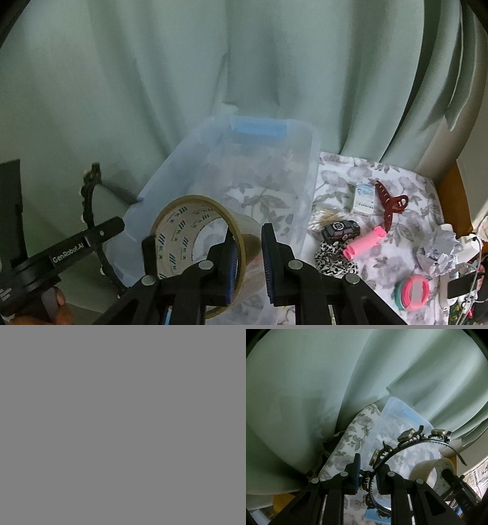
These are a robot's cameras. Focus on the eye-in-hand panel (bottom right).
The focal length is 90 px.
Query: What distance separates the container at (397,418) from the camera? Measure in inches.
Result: Close to 13.3 in.
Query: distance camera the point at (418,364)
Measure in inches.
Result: Its depth is about 10.5 in.
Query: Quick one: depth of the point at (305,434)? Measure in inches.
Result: About 10.5 in.
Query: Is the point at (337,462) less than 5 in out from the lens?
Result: Nope.
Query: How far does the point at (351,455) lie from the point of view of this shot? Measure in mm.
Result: I'd estimate 296 mm.
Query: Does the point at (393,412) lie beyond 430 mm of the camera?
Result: Nope.
